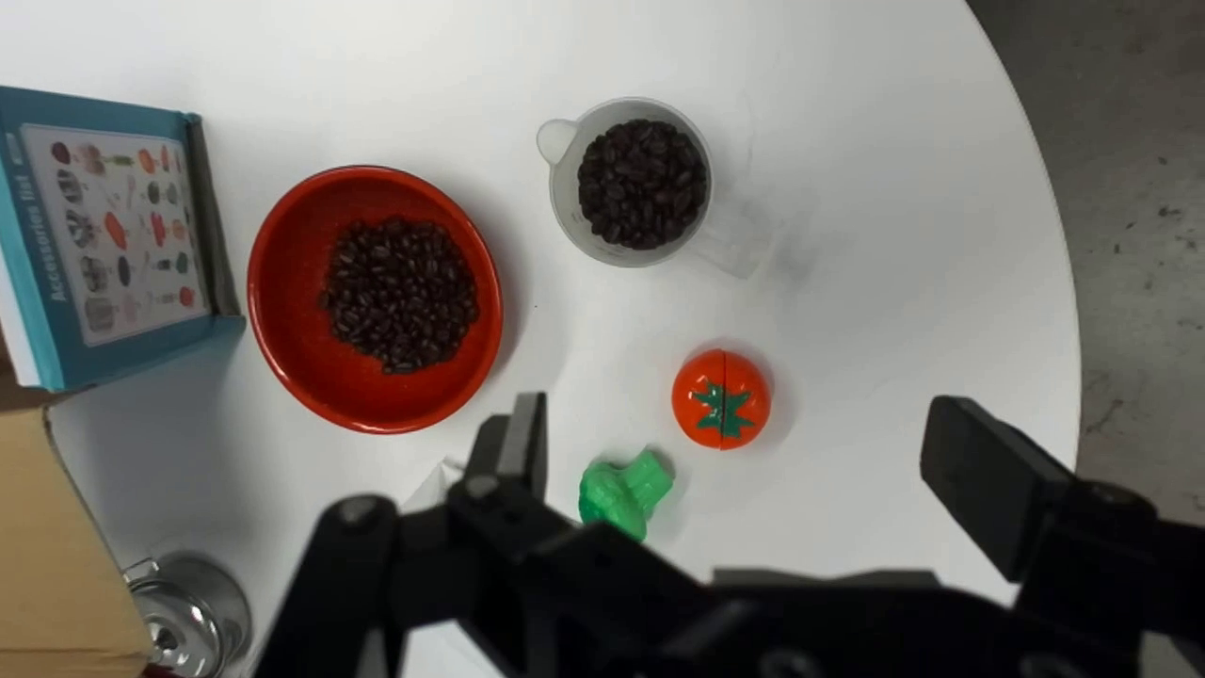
Relative to the camera, the blue box sits at a depth of 39.2 centimetres.
The estimated distance from the red bowl at (377,299) to the tomato at (701,414) is 22.7 centimetres.
The real-world width of the tomato is close to 5.8 centimetres.
